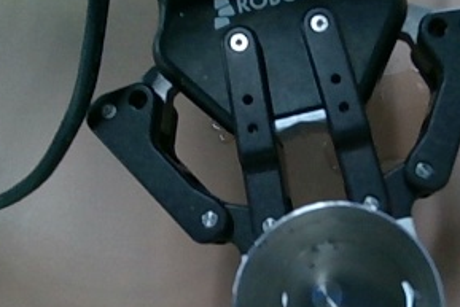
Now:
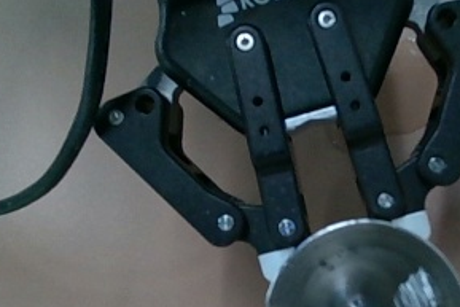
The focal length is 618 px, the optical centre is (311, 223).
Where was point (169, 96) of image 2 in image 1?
[163, 95]
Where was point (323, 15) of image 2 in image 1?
[316, 19]
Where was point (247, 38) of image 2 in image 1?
[241, 39]
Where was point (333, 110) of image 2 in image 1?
[322, 113]
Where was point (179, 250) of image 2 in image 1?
[173, 269]
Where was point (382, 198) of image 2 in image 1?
[368, 201]
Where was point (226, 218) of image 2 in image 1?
[211, 215]
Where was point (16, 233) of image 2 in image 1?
[16, 248]
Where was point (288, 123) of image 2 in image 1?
[278, 124]
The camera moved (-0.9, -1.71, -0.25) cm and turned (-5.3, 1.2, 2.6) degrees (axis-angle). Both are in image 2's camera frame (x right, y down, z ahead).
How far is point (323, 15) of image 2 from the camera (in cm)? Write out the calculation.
In image 1: (316, 19)
Lens distortion: small
Corrected for the turn = (316, 19) rotated by (5.3, -1.2, -2.6) degrees = (292, -46)
Disparity in y = -46 − 15 = -61 px
Pixels from centre = -46 − 223 = -269 px
Depth = (focal length × move down − pixels from centre × move ahead) / disparity = (618 × (-1.71) − (-269) × (-0.25)) / (-61) = (-1056.78 − 67.25) / (-61) = -1124.03 / (-61) = 18.4 cm
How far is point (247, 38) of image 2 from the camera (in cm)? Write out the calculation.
In image 1: (241, 39)
Lens distortion: small
Corrected for the turn = (241, 39) rotated by (5.3, -1.2, -2.6) degrees = (215, -22)
Disparity in y = -22 − 38 = -60 px
Pixels from centre = -22 − 223 = -245 px
Depth = (focal length × move down − pixels from centre × move ahead) / disparity = (618 × (-1.71) − (-245) × (-0.25)) / (-60) = (-1056.78 − 61.25) / (-60) = -1118.03 / (-60) = 18.6 cm
